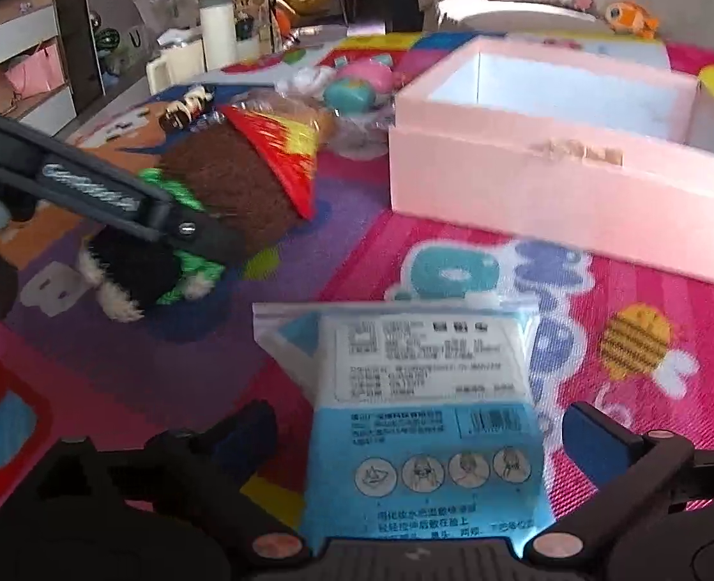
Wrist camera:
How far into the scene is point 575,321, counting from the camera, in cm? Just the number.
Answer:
19.5
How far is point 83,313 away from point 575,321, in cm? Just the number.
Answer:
24.3
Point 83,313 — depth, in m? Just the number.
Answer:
0.223
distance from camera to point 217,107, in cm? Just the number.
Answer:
45.0
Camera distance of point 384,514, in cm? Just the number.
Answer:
9.5
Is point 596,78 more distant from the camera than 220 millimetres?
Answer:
Yes.
